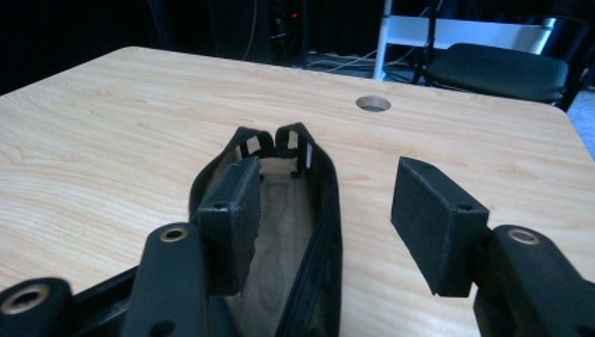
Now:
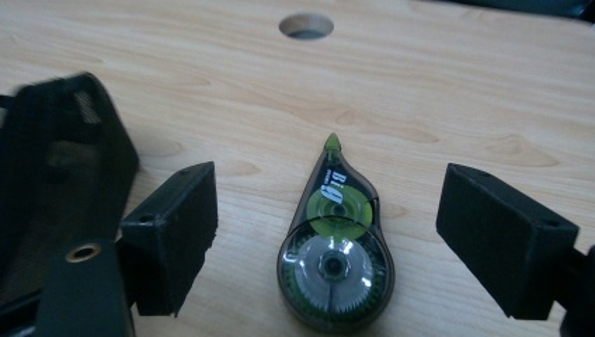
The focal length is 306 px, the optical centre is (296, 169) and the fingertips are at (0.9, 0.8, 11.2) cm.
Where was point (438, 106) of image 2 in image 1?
[464, 148]
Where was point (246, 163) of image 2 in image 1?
[361, 175]
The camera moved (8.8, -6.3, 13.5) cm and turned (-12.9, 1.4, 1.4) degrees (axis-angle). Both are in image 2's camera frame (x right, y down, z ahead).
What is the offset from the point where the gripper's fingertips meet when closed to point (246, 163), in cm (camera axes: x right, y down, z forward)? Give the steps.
Same point in image 1: (361, 175)
Lens distortion: small
Without the rotation = (361, 175) rotated by (12.9, -1.4, -1.4) degrees = (354, 104)
Shift in x = 354 - 246 = 108 px
Pixels from centre = 354 - 296 = 58 px
Depth = (focal length * move right - pixels from centre * move ahead) / shift = (306 * 8.8 - 58 * 13.5) / 108 = (2692.8 - 783) / 108 = 1909.8 / 108 = 17.7 cm
Right of the camera = (x - centre x) * depth / focal length = (246 - 296) * 17.7 / 306 = -2.9 cm
Down from the camera = (y - centre y) * depth / focal length = (163 - 169) * 17.7 / 306 = -0.3 cm
From the fingertips = (right, down, depth) - fingertips = (-2.9, -0.3, 17.7) - (0.9, 0.8, 11.2) = (-3.8, -1.1, 6.5) cm
Between the fingers? no
